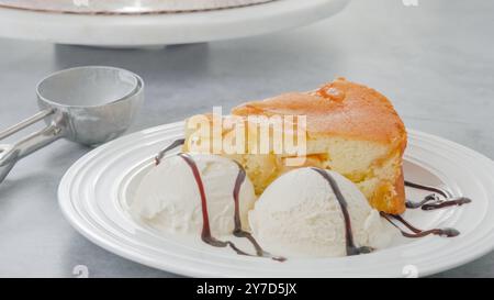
Am I right that the scoop of vanilla ice cream located at column 314, row 217 is closer to the camera than point column 41, row 181, or not? -> yes
Am I right that point column 164, row 39 is closer to the camera than point column 436, row 177, or not? -> no
How far is the golden brown cake crust located at column 341, row 111 from where the picture was taken? -> 607 mm
camera to point column 56, row 164 distance pls -> 665 mm
